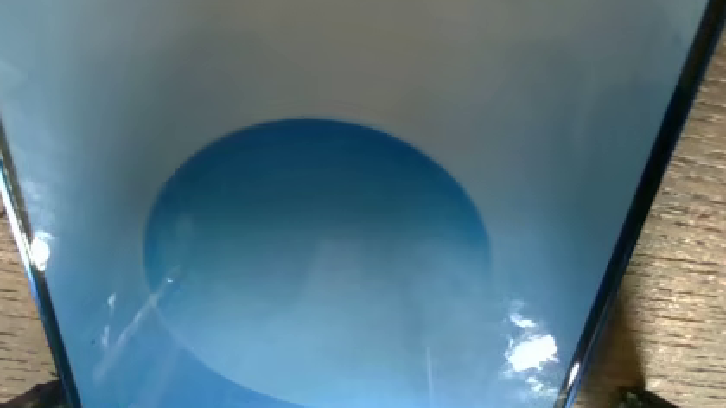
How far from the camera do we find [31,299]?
86mm

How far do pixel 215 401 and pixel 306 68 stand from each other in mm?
55

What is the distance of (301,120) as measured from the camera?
68mm

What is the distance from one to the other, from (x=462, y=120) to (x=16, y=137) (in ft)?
0.184

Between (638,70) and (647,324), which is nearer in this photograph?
(638,70)

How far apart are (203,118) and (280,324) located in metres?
0.032

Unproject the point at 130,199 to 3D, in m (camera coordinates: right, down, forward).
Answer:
(-0.031, -0.001, 0.073)

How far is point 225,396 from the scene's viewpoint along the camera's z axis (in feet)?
0.286

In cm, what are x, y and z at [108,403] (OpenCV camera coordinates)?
(-4.1, 3.2, 8.9)

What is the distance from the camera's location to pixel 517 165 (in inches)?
2.82

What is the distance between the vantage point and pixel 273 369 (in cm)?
8.5

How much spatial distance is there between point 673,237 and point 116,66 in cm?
7.7

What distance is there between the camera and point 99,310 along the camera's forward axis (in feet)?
0.267

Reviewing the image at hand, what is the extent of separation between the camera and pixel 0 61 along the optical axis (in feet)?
0.217

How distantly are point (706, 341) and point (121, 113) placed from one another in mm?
93

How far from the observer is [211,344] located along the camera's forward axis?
8.3cm

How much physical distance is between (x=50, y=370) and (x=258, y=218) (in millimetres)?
51

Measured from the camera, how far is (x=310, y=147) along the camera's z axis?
0.070 metres

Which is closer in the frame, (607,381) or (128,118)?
(128,118)

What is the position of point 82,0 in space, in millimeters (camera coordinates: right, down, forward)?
(-31, -23, 63)
